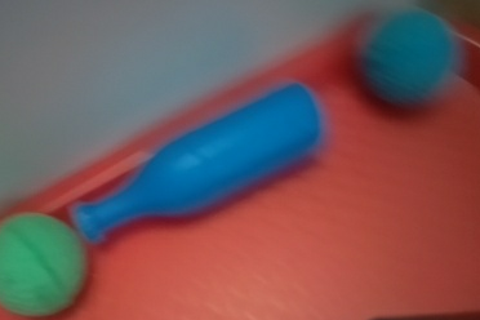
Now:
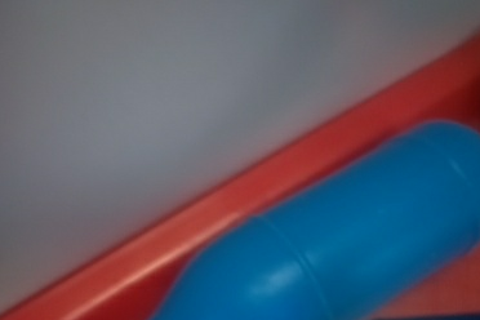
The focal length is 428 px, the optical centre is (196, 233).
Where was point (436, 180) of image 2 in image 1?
[287, 112]
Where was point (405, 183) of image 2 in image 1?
[269, 114]
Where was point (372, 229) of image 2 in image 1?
[246, 137]
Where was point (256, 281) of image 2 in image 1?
[181, 161]
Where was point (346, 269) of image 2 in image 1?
[230, 157]
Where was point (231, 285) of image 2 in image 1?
[169, 163]
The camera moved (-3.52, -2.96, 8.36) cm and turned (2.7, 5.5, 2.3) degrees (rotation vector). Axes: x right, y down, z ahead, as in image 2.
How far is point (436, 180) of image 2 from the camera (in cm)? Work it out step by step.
In image 1: (287, 112)
Lens distortion: too large to triangulate
Depth: about 9.3 cm
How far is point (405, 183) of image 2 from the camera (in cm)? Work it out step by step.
In image 1: (269, 114)
Lens distortion: small
With the camera's turn undone = (269, 114) rotated by (-2.7, -5.5, -2.3) degrees = (222, 135)
Shift in x = 222 - 405 = -183 px
Pixels from centre = 222 - 196 = 26 px
Depth = (focal length * move right - pixels from centre * move ahead) / shift = (428 * (-3.52) - 26 * 8.36) / (-183) = (-1506.56 - 217.36) / (-183) = -1723.92 / (-183) = 9.4 cm
